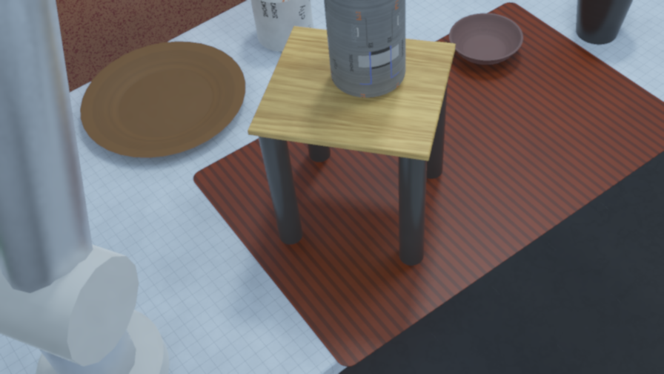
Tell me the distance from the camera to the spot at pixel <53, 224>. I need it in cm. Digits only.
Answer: 63.0
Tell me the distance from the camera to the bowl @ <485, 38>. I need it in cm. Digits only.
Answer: 114.1
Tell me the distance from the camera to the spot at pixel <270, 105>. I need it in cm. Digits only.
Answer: 80.5
